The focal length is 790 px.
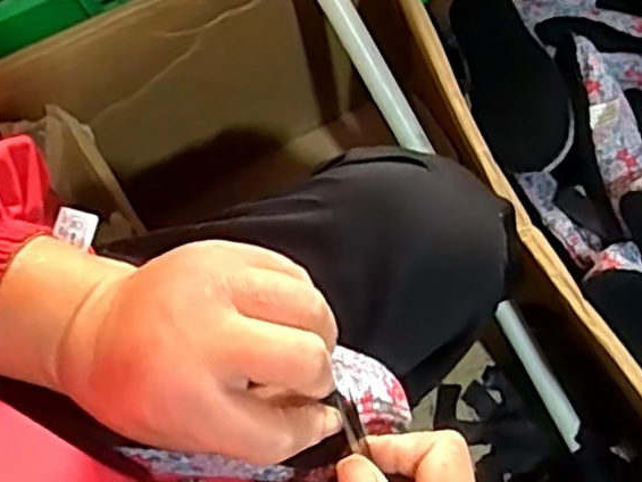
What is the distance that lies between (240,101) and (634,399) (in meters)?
0.488

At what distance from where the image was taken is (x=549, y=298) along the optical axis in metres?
0.844

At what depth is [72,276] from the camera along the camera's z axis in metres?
0.345

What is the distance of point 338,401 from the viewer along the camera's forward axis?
333 millimetres

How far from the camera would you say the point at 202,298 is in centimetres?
29.9

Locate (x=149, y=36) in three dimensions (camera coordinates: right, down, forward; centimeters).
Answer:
(-14.4, -17.3, 68.9)

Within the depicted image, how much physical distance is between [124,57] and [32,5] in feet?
0.259

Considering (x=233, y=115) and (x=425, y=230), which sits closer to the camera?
(x=425, y=230)

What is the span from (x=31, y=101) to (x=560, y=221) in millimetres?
466

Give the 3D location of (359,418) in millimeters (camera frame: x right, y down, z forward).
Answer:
(17, 77, 341)

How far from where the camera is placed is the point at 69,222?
0.420 meters

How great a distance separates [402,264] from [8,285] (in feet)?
0.595

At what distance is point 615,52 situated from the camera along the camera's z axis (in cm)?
81.2

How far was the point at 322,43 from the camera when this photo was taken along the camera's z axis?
802mm

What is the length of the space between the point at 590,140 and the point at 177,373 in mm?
523

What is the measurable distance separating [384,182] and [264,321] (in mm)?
146

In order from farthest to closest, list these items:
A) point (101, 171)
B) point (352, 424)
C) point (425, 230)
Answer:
1. point (101, 171)
2. point (425, 230)
3. point (352, 424)

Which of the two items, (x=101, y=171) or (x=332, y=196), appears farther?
(x=101, y=171)

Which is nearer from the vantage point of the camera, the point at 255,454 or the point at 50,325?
the point at 255,454

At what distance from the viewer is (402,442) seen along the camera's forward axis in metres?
0.333

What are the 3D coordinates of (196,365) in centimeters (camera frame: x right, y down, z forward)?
(-4.4, 4.5, 29.0)

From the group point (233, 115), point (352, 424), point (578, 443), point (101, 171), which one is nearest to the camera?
point (352, 424)

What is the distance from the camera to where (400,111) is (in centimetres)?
68.1
